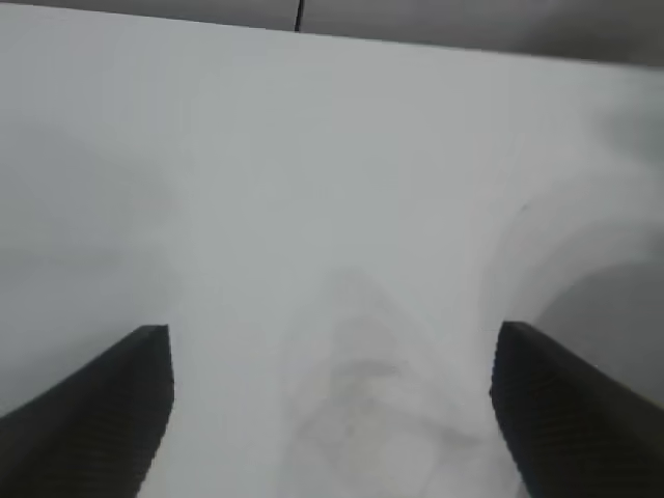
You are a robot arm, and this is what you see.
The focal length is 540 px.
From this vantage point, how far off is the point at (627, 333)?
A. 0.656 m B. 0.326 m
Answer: B. 0.326 m
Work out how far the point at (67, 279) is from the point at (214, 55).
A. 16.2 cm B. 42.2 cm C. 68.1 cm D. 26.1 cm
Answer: A. 16.2 cm
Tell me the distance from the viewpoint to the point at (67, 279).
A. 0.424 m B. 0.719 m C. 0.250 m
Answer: C. 0.250 m
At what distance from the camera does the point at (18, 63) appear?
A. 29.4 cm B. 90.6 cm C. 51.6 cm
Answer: A. 29.4 cm
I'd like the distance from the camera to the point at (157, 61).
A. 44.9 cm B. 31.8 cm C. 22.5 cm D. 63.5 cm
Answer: B. 31.8 cm
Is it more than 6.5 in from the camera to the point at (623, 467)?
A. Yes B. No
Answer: B. No
